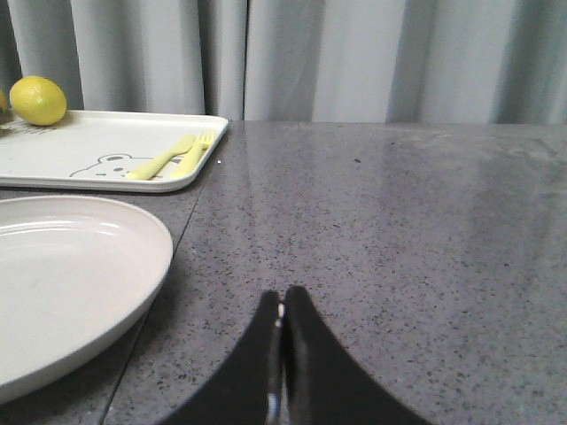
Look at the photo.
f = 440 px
**Question:** How far back from the lens is the spot at (470, 77) in cm? Format: JSON
**Answer:** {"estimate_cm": 69.2}

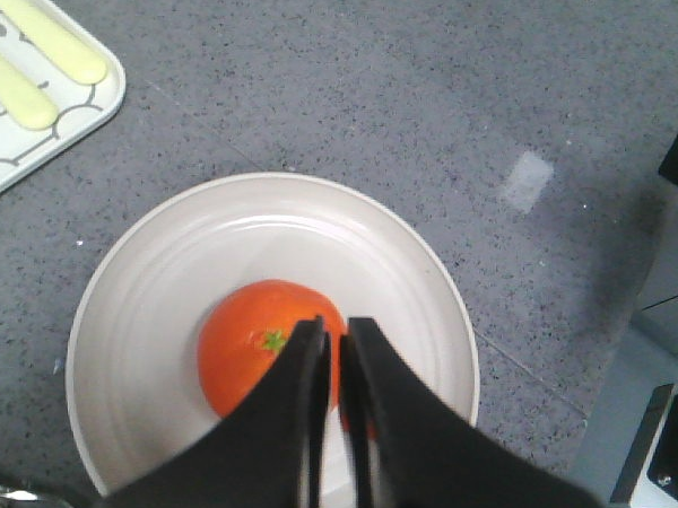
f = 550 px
**Question:** How far back from the lens is the spot at (305, 495) in cm? Format: JSON
**Answer:** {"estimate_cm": 7.1}

